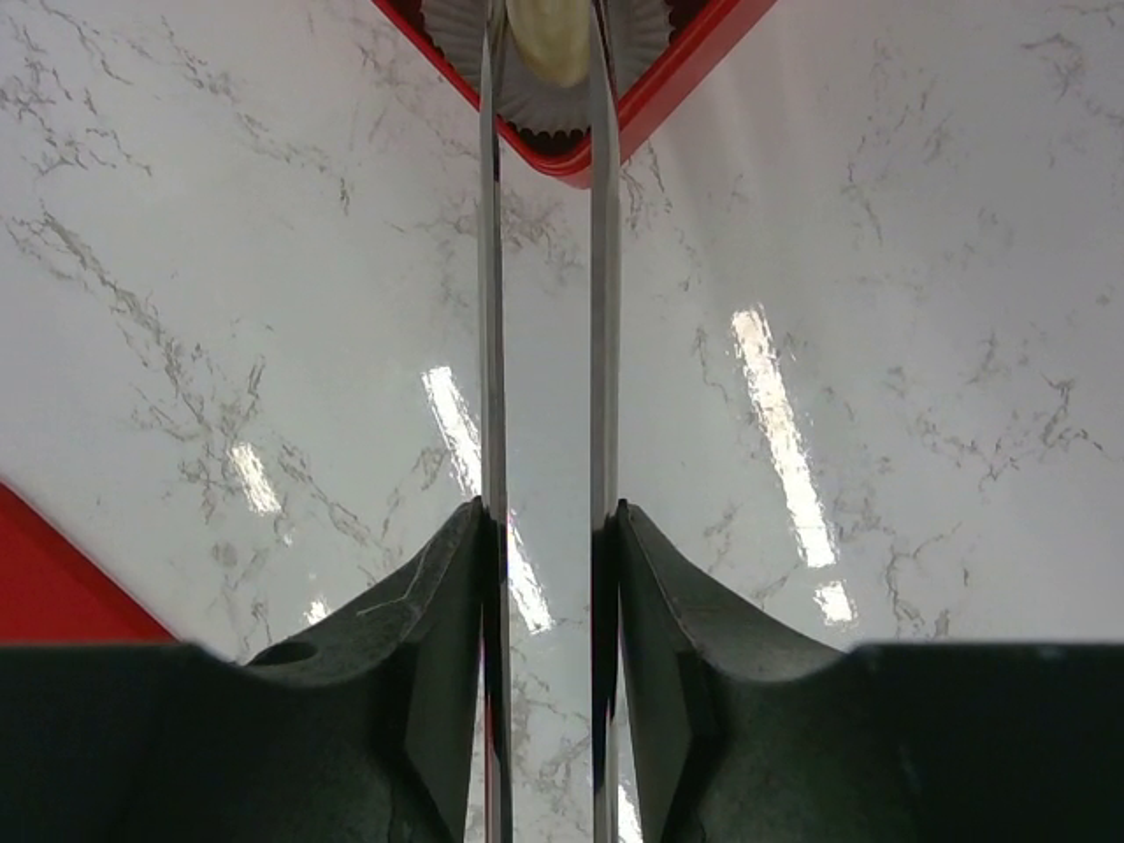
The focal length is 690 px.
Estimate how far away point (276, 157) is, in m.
0.264
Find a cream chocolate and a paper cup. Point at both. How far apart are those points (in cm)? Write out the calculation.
Cream chocolate: at (548, 36), depth ≈ 15.5 cm
Paper cup: at (643, 25), depth ≈ 20.1 cm
Offset across the image ≈ 4.0 cm
Depth offset = 20.1 − 15.5 = 4.6 cm
Straight-line distance = √(offset across the image² + depth offset²) = √(4.0² + 4.6²) = 6.1 cm
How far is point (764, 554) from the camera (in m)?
0.270
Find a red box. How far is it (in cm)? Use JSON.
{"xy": [703, 53], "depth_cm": 19.5}
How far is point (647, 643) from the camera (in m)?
0.096
